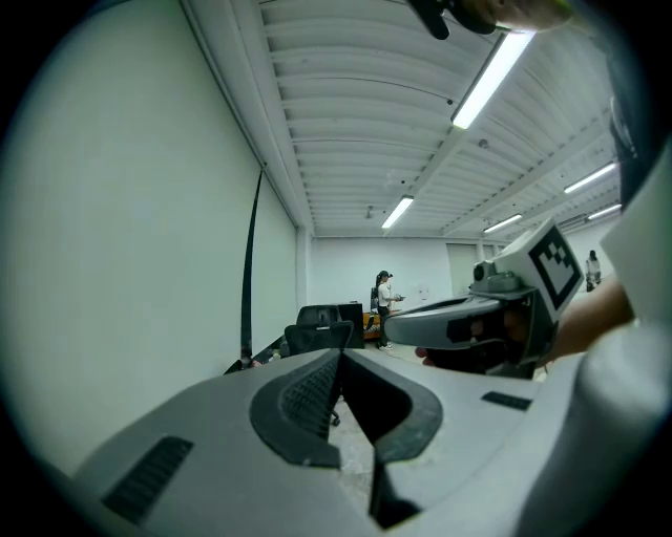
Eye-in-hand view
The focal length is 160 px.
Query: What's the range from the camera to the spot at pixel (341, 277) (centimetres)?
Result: 411.5 centimetres
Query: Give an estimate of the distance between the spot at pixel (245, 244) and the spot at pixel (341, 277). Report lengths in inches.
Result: 116.8 inches
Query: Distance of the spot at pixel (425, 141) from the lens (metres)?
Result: 1.530 metres
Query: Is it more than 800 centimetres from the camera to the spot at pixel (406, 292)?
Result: no
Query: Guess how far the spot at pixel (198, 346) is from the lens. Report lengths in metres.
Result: 0.700 metres
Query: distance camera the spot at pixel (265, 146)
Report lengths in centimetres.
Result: 131.8 centimetres
